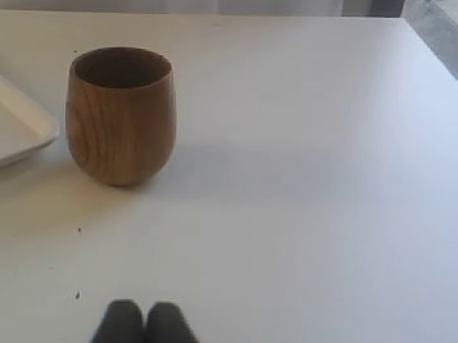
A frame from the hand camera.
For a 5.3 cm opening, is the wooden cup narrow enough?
nope
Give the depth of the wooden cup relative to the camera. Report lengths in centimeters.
42.3 cm
